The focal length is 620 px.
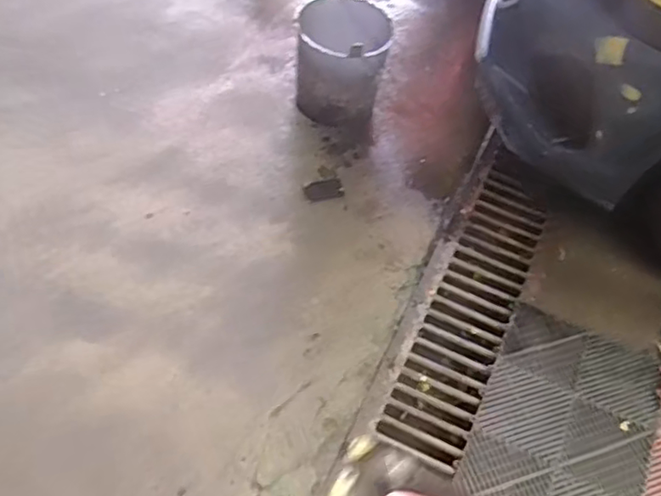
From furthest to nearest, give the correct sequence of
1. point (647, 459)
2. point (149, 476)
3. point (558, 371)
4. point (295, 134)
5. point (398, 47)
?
point (398, 47) > point (295, 134) > point (558, 371) > point (647, 459) > point (149, 476)

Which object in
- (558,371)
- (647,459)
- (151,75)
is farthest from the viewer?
(151,75)

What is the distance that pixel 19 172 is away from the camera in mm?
1820

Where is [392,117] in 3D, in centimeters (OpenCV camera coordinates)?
(21.1, -44.7, 212.8)

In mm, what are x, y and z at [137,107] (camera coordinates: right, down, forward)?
(-631, -459, 2029)

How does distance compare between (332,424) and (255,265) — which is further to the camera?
(255,265)

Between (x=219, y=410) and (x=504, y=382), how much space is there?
70.1cm

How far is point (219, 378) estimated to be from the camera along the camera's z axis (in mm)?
1463

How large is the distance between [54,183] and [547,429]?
149.3 cm

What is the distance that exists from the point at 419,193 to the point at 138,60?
3.627 feet

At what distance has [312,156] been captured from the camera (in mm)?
1911

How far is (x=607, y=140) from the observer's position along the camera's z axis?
1578mm

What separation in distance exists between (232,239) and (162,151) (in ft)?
1.430

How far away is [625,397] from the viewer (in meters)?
1.529

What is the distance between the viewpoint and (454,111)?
2292mm

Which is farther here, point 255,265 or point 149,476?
point 255,265

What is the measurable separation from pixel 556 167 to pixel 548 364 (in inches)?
22.28

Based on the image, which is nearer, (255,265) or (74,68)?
(255,265)

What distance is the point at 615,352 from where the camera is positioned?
162.8 cm

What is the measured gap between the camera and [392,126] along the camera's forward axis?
211.6 cm

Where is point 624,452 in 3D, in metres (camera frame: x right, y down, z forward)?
(0.686, 0.477, 1.452)

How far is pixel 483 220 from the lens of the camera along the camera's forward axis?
1.906 m

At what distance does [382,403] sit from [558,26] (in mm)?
1095
